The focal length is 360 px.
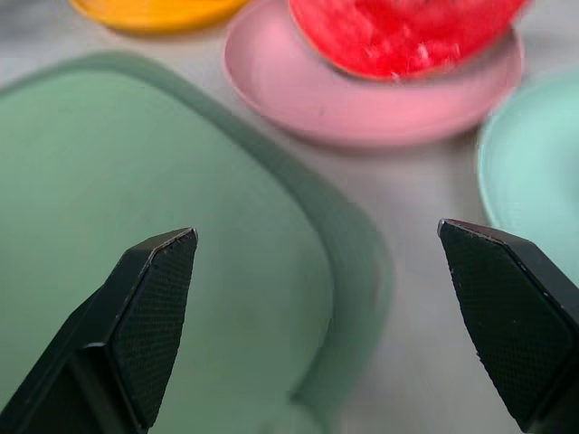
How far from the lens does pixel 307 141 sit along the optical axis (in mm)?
212

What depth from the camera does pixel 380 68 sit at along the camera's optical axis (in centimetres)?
22.7

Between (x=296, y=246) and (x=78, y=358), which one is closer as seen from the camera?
(x=78, y=358)

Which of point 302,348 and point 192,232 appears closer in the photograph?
point 192,232

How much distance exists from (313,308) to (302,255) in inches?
1.05

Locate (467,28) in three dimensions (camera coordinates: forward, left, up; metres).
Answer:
(0.205, -0.106, 0.110)

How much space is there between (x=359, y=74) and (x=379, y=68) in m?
0.013

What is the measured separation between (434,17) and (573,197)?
126 millimetres

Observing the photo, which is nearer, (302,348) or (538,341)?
(538,341)

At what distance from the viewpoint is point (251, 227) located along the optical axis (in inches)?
7.11

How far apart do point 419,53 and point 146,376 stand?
8.95 inches

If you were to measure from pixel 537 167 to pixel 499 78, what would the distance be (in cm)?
6.4

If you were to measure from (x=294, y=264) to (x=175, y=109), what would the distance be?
143 mm

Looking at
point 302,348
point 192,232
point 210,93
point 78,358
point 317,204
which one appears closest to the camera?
point 78,358

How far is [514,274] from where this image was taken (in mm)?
69

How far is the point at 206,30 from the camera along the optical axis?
293 mm

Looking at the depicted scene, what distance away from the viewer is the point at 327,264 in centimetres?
16.6

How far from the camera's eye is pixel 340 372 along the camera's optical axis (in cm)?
14.0

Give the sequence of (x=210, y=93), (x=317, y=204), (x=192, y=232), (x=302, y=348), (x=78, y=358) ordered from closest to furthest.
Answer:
(x=78, y=358) → (x=192, y=232) → (x=302, y=348) → (x=317, y=204) → (x=210, y=93)

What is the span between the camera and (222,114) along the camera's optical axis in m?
0.235

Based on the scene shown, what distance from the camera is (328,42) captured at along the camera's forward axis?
22.9cm

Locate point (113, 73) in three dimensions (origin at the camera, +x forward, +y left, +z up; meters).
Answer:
(0.273, 0.132, 0.111)

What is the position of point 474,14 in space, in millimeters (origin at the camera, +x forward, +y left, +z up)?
(202, -108, 116)
